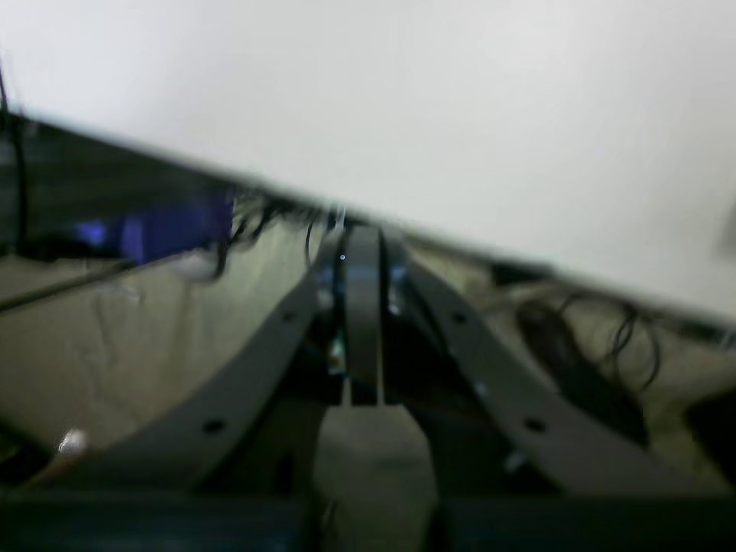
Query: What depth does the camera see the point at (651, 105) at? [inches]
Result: Approx. 5.8 in
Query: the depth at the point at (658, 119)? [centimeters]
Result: Approx. 14.9 cm
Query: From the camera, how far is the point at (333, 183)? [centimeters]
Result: Approx. 20.1 cm
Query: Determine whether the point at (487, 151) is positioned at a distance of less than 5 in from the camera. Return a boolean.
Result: False
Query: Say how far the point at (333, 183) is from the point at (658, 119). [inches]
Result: Approx. 5.3 in
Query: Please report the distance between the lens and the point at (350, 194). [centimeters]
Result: Approx. 20.0 cm
